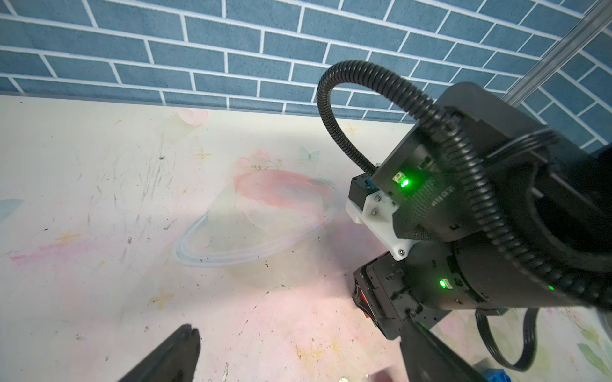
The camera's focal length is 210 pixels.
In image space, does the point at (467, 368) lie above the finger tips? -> no
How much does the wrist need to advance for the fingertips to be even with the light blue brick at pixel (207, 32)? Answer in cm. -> 36.3 cm
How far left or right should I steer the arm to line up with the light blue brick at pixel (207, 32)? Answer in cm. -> left: 14.7 cm
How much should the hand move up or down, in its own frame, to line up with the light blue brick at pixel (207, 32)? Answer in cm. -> up: 16.3 cm
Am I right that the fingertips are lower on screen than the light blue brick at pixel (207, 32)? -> yes
